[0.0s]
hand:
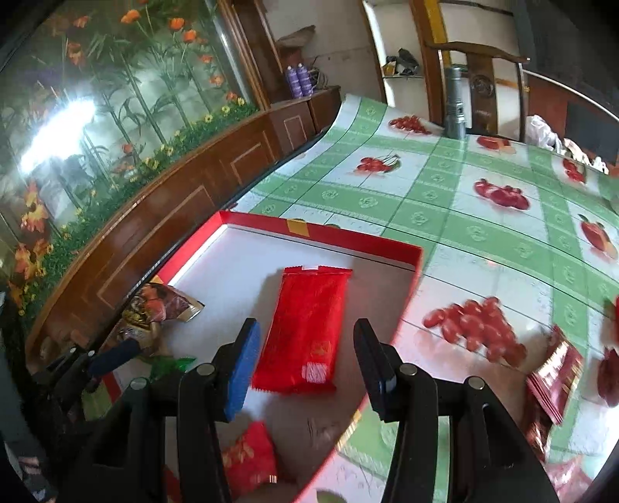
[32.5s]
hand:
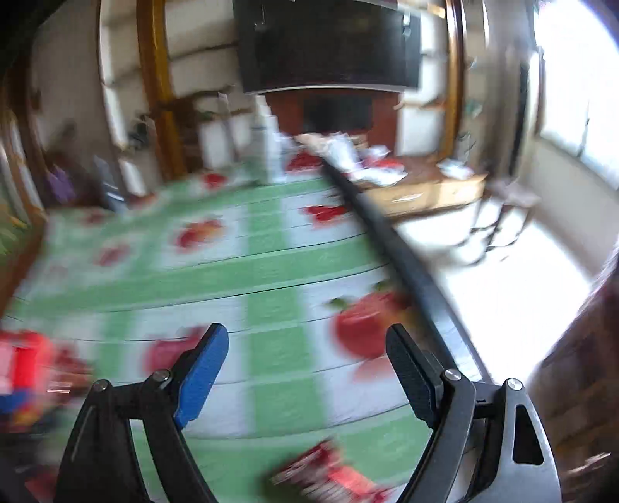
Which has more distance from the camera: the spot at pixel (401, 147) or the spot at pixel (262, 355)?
the spot at pixel (401, 147)

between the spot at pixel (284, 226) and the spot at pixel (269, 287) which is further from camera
the spot at pixel (284, 226)

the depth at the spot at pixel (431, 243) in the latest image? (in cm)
around 144 cm

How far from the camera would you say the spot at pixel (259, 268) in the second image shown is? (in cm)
around 26 cm

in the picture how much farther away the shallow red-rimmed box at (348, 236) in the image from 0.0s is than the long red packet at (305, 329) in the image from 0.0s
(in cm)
around 4 cm

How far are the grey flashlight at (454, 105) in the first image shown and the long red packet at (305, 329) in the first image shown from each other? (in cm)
around 47 cm

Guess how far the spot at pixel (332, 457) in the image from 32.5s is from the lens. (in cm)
around 12 cm

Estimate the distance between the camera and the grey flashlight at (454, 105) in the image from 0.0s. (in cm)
around 31 cm

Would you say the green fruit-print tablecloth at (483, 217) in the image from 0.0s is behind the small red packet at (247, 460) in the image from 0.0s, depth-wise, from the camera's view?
yes

